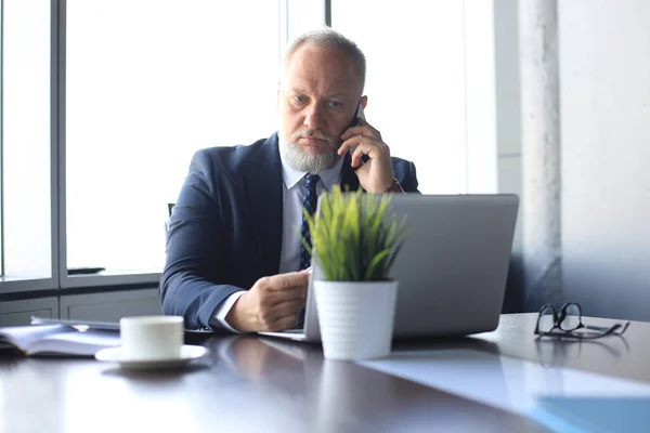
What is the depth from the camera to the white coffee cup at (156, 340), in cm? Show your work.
Opposite edges: (120, 336), (184, 336)
Physical size across the line of sight ≈ 10.3 cm
Size in pixels = 184 - 120 = 64 px
Focal length ≈ 800 px
Distance = focal length · physical size / size in pixels = 800 · 10.3 / 64 = 128.8 cm
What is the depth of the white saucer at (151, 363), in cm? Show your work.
Opposite edges: (94, 356), (207, 354)
Physical size across the line of sight ≈ 17.9 cm
Size in pixels = √((207 - 94)² + (356 - 354)²) = 113 px
Distance = focal length · physical size / size in pixels = 800 · 17.9 / 113 = 126.7 cm
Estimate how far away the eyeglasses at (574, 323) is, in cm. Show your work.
Opposite edges: (536, 318), (629, 324)
Physical size across the line of sight ≈ 19.7 cm
Size in pixels = √((629 - 536)² + (324 - 318)²) = 93 px
Distance = focal length · physical size / size in pixels = 800 · 19.7 / 93 = 169.5 cm
